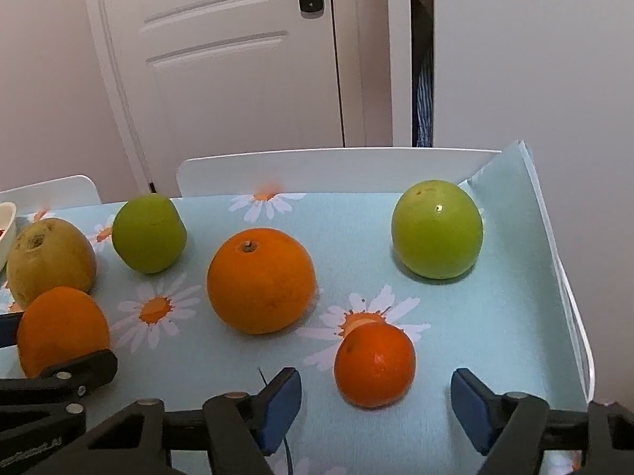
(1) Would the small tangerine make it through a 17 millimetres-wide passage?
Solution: No
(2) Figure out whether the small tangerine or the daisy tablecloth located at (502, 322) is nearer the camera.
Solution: The small tangerine
